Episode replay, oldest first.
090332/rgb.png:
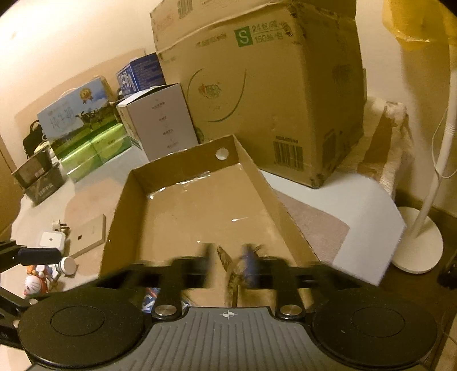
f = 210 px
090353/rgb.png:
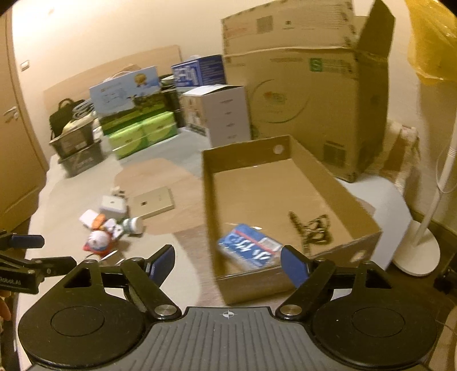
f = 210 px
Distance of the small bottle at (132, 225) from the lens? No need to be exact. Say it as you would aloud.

Three hundred fifty-eight millimetres

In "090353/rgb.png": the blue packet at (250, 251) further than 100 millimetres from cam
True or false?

True

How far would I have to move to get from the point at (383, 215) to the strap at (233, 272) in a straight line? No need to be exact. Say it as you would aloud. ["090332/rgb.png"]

Two hundred thirty-one millimetres

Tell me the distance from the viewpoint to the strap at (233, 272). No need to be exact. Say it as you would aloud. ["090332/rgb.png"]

Two hundred twenty-eight millimetres

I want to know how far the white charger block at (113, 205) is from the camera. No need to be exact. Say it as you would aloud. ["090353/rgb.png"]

Three hundred ninety-nine millimetres

